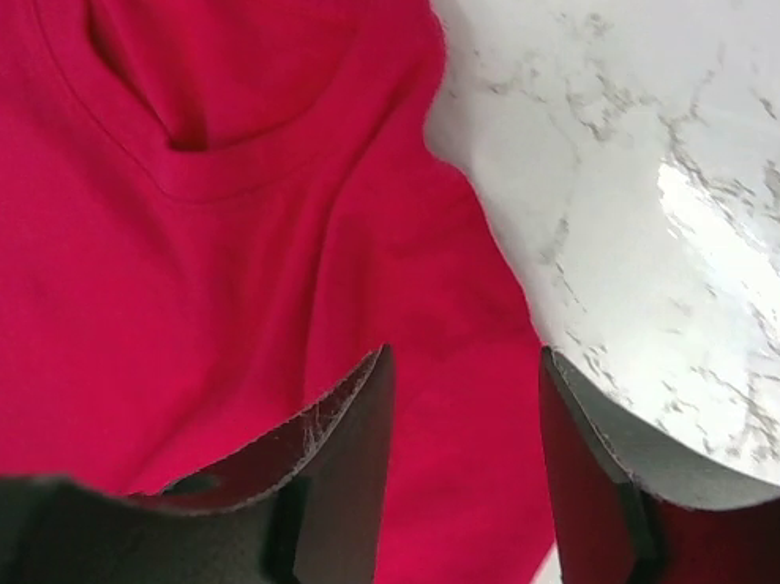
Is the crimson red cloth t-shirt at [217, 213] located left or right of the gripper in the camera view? left
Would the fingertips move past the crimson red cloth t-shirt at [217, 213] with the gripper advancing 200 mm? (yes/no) yes
